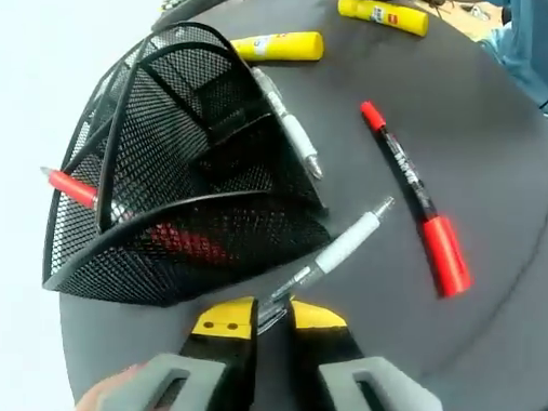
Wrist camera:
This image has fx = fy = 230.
Compute the depth of the point at (381, 284) in camera coordinates. (Unit: meters) Number only.
0.110
Could you estimate how far the point at (256, 74) is from the camera? (Unit: meters) Number only.
0.195
Depth-wise, how much farther is the point at (277, 74) than the point at (293, 293)? (Unit: meters) Number only.
0.078
From the viewpoint of this shot, is the point at (301, 7) under 0.5 meters away?
Yes.
Let me check the distance from the point at (235, 253) to the point at (381, 284). (Unit: meters) Number only.
0.080
